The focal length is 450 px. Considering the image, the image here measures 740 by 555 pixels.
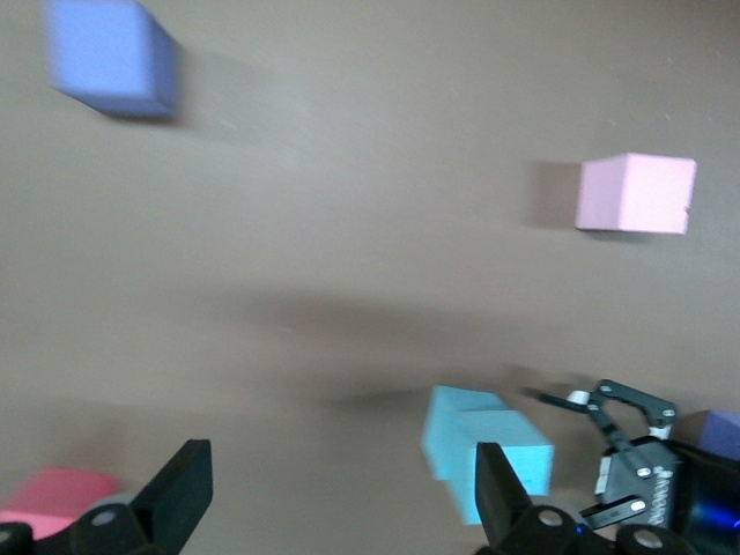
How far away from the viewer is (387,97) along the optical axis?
14.95 inches

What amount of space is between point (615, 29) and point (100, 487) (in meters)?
0.605

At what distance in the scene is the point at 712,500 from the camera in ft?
1.009

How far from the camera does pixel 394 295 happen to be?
16.09 inches

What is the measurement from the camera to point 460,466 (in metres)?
0.330

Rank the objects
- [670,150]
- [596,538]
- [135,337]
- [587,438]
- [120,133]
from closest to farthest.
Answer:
[596,538] → [120,133] → [135,337] → [670,150] → [587,438]

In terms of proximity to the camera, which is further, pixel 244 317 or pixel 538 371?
pixel 538 371

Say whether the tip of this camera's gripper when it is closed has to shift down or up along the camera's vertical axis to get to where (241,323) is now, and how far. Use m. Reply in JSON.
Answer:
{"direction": "up", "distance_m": 0.026}

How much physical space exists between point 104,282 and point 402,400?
28.3cm

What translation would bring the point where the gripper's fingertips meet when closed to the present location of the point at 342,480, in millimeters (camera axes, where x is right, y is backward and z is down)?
(-19, -268, 129)

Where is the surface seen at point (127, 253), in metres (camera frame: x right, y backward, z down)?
(-0.207, -0.374, -0.024)

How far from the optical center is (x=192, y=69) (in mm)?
357

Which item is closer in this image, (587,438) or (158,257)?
(158,257)

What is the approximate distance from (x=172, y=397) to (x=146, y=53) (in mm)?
277

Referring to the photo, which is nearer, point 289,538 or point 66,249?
point 66,249

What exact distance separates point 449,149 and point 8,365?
42.1cm

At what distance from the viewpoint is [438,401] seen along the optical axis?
418mm

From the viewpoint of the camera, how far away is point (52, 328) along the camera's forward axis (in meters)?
0.377

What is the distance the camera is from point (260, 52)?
361 mm

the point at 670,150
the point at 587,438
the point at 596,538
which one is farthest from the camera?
the point at 587,438

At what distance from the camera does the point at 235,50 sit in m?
0.358

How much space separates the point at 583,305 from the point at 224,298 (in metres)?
0.336

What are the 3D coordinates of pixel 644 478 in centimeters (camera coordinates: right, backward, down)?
(20.5, -33.7, 14.8)

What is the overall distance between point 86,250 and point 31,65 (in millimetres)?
145

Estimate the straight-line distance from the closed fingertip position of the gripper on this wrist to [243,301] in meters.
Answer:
0.255

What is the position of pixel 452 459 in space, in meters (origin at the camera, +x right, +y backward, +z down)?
(0.062, -0.350, 0.139)

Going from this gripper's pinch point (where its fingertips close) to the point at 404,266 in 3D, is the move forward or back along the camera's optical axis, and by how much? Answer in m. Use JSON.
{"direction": "forward", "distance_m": 0.241}
